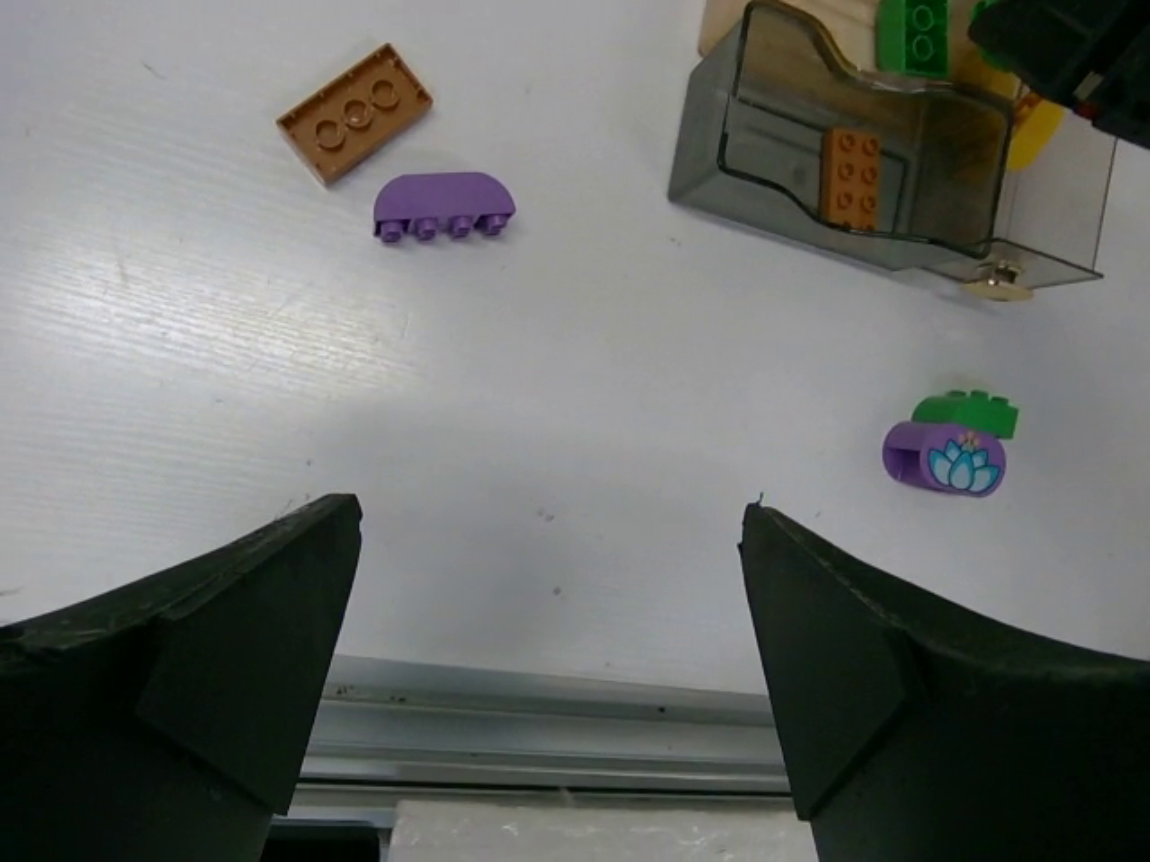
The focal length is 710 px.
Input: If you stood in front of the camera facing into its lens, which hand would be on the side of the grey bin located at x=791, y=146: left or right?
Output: left
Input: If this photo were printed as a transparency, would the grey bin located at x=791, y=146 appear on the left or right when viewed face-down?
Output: left
